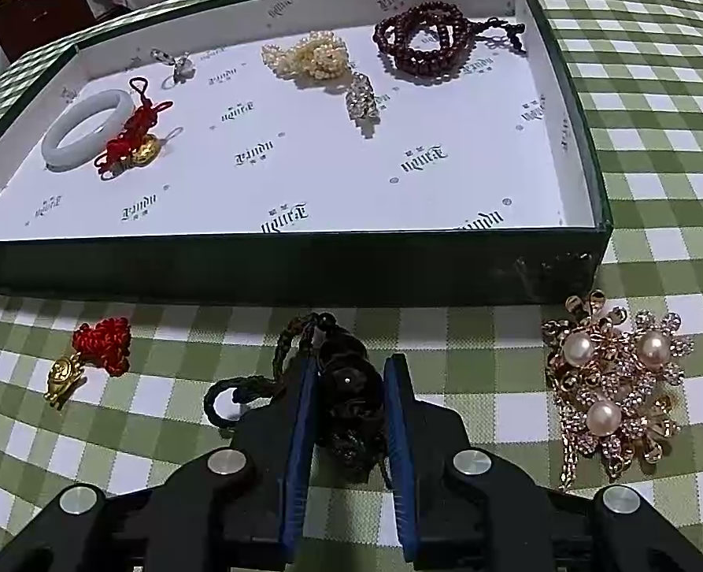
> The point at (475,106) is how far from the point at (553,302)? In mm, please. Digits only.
106
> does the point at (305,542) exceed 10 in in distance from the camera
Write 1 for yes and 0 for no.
0
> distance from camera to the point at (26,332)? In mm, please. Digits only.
181
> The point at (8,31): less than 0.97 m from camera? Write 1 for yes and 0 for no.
0
